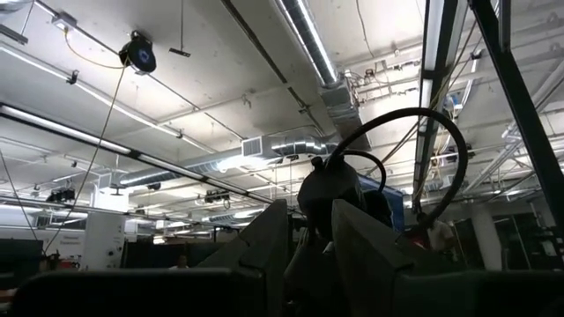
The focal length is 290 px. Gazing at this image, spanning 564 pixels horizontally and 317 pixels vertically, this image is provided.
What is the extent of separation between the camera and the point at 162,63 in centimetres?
297.9

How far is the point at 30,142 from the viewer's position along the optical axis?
3.851 meters

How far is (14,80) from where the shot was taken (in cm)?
287.4

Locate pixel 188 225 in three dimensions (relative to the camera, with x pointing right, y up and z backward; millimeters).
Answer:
(-1954, -1309, -5776)

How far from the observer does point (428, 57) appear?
1.909 m

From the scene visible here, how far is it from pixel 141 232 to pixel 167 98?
3279 mm

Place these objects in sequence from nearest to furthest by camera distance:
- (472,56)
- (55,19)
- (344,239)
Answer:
(344,239) < (55,19) < (472,56)

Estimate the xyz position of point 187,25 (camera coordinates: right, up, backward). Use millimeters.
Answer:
(-885, 1233, -2580)

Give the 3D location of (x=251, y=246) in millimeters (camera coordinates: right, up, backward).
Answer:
(-8, -20, -69)

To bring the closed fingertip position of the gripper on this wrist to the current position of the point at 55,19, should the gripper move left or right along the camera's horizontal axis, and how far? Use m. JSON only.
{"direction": "left", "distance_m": 1.910}

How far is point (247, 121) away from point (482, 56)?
2902 millimetres

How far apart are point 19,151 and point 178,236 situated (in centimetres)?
278.1

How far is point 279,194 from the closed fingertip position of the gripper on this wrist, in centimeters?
587.8

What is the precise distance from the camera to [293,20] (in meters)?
2.171

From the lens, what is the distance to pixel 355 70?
10.468 ft

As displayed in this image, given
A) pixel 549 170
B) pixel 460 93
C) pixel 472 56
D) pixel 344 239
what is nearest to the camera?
pixel 344 239

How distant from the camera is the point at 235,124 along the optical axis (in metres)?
4.200

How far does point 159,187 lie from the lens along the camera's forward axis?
551.4cm

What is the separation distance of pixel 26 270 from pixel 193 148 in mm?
2624

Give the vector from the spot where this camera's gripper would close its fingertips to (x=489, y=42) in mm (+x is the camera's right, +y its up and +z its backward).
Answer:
(571, 356, -690)

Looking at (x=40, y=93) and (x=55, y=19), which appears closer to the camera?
(x=55, y=19)

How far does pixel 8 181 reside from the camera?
15.119ft

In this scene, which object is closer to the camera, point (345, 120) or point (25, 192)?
point (345, 120)

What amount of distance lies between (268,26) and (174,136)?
7.768 ft

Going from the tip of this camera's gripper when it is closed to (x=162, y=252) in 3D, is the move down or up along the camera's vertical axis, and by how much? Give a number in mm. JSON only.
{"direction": "down", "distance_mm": 1617}

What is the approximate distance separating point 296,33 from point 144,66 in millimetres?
1450
